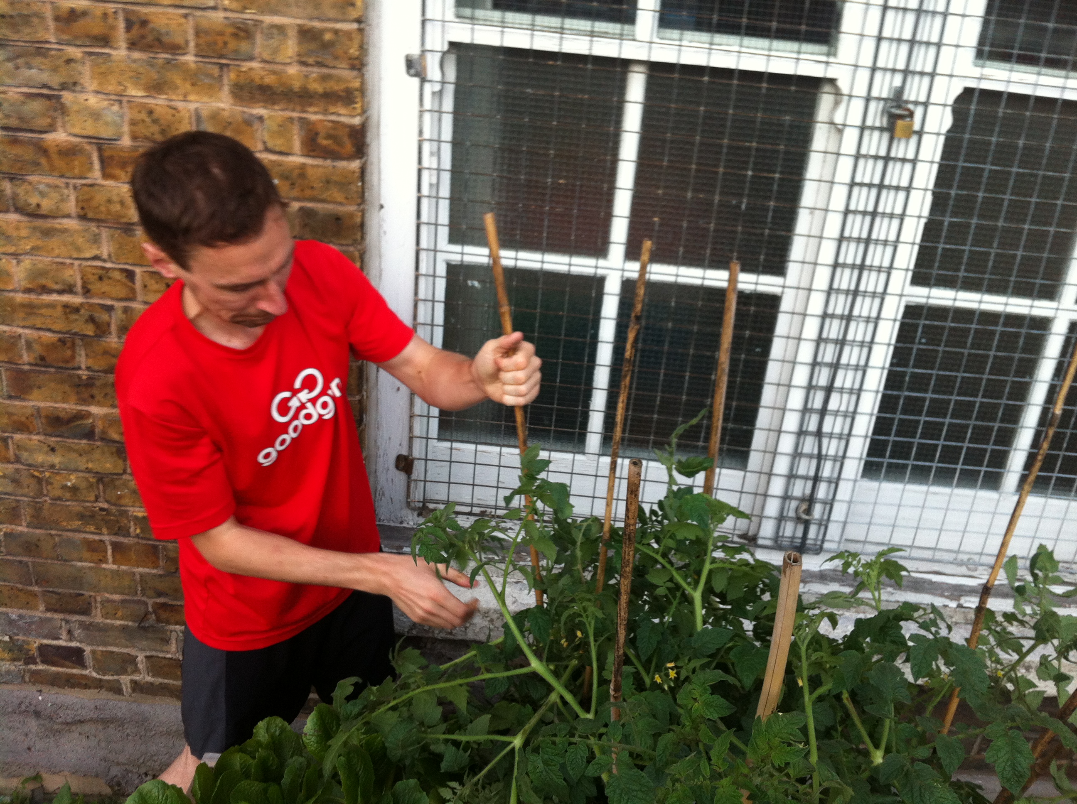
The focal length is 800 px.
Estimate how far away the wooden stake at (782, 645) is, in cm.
109.8
